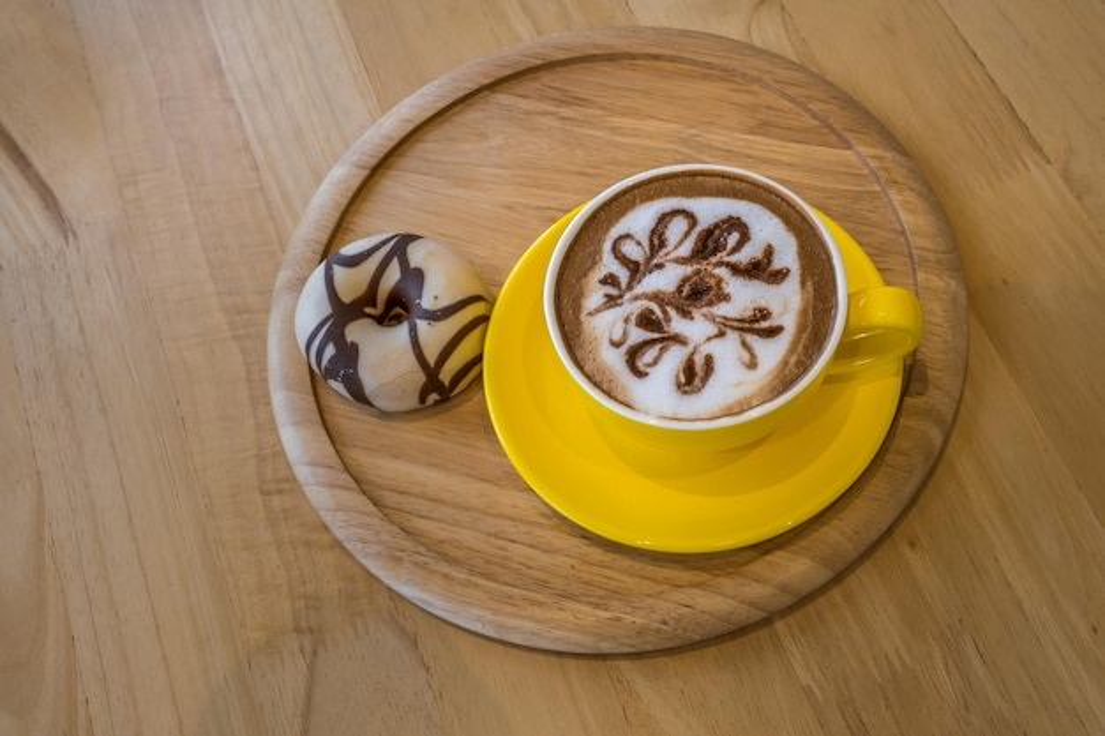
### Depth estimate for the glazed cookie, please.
564mm

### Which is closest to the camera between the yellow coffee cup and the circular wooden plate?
The yellow coffee cup

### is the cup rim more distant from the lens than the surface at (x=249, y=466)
No

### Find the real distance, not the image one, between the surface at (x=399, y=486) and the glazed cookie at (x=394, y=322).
68mm

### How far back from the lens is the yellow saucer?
515mm

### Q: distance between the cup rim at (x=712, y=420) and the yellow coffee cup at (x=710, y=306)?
41mm

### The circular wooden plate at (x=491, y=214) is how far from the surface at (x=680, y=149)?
79mm

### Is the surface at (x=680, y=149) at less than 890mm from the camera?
Yes

